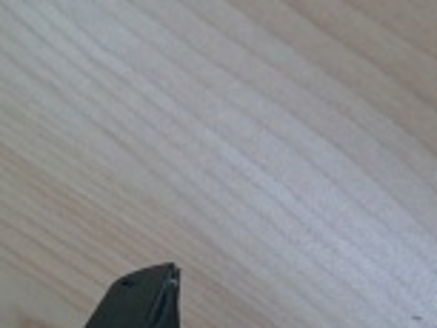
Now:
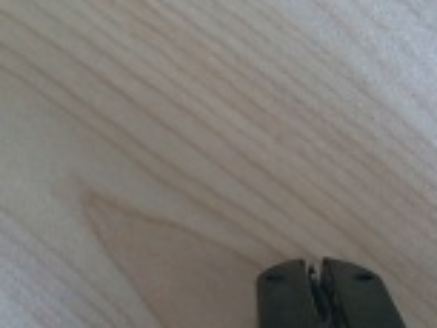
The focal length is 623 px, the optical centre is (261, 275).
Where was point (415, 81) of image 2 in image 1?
[241, 237]
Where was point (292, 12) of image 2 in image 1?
[162, 199]
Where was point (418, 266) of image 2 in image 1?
out of view
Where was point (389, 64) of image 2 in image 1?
[225, 227]
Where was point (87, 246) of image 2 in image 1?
out of view
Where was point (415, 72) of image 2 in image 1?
[241, 232]
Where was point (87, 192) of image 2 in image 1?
[23, 318]
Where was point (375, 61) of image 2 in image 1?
[216, 226]
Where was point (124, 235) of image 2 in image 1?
out of view
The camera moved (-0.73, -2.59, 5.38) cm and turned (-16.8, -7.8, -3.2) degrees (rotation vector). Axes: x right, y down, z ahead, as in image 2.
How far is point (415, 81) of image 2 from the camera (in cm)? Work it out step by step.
In image 1: (241, 237)
Lens distortion: small
With the camera's turn undone = (241, 237) rotated by (16.8, 7.8, 3.2) degrees = (336, 45)
Disparity in x = 336 - 415 = -79 px
Pixels from centre = 336 - 261 = 75 px
Depth = (focal length * move right - pixels from centre * move ahead) / disparity = (623 * (-0.73) - 75 * 5.38) / (-79) = (-454.79 - 403.5) / (-79) = -858.29 / (-79) = 10.9 cm
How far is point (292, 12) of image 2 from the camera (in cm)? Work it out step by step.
In image 1: (162, 199)
Lens distortion: small
With the camera's turn undone = (162, 199) rotated by (16.8, 7.8, 3.2) degrees = (254, -1)
Disparity in x = 254 - 292 = -38 px
Pixels from centre = 254 - 261 = -7 px
Depth = (focal length * move right - pixels from centre * move ahead) / disparity = (623 * (-0.73) - (-7) * 5.38) / (-38) = (-454.79 - (-37.66)) / (-38) = -417.13 / (-38) = 11.0 cm
